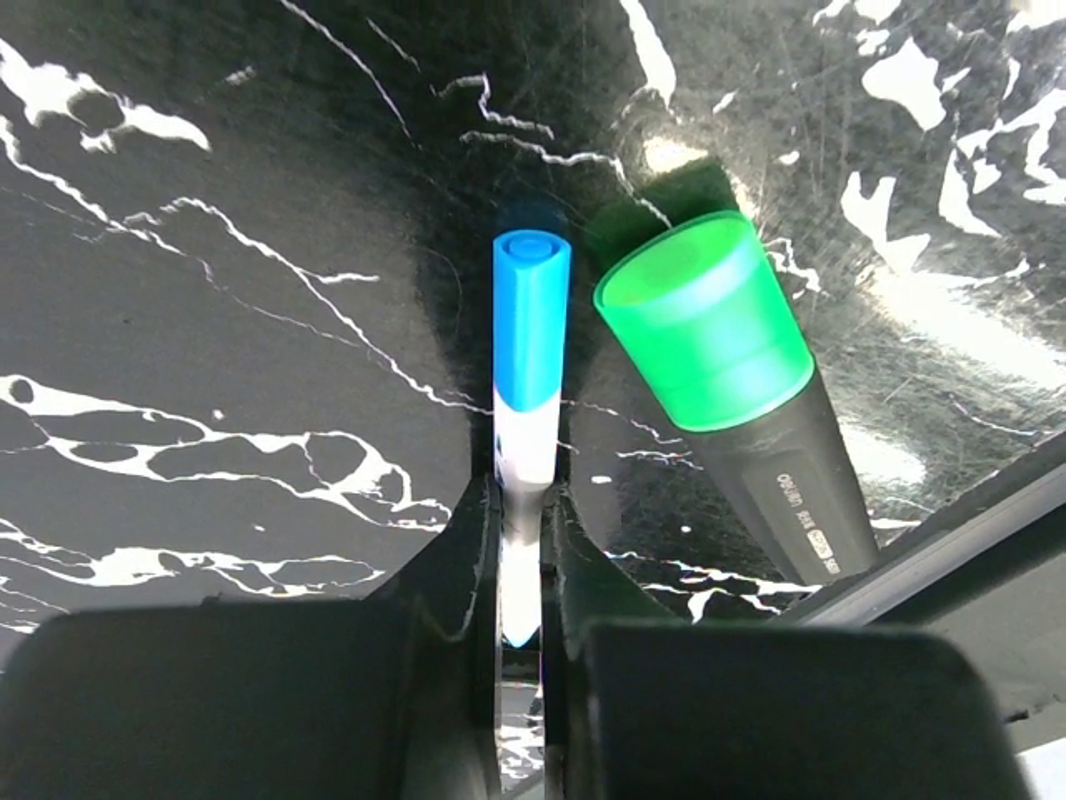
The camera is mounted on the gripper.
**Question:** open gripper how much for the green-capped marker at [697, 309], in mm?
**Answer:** 25 millimeters.

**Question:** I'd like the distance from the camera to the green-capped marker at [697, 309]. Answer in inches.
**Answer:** 3.8 inches.

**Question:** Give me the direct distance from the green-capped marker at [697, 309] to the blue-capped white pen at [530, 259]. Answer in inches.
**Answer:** 1.0 inches.

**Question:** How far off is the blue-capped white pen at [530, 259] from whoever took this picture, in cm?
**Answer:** 9.9 centimeters.

